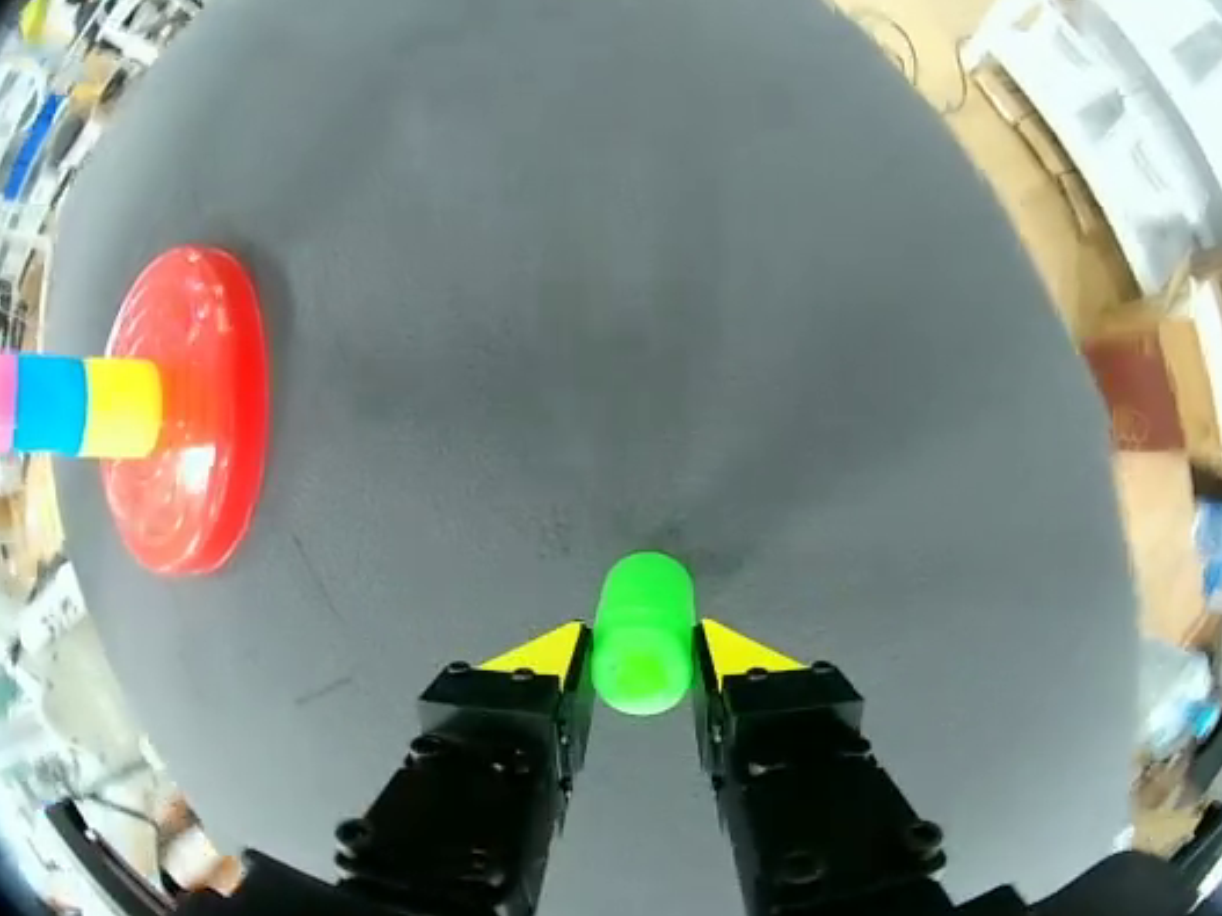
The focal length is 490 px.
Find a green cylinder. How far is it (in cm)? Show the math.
Position in the image: (643, 631)
Edges: (592, 634), (694, 634)
Apparent span = 694 - 592 = 102 px
Physical span ≈ 2.3 cm
Depth = focal length · physical span / apparent span = 490 · 2.3 / 102 = 11.0 cm
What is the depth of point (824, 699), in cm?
7.3
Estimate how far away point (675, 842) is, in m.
0.167
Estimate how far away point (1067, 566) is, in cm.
15.4
